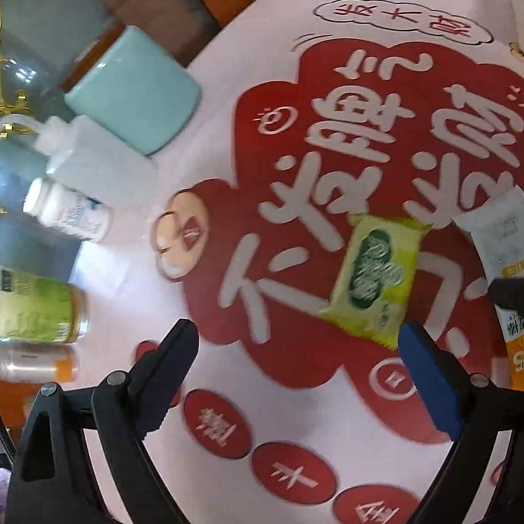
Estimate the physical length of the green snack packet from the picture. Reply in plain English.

Estimated 6.5 cm.

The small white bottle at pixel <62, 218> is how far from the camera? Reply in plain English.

The camera is 18.7 cm from the small white bottle at pixel <62, 218>.

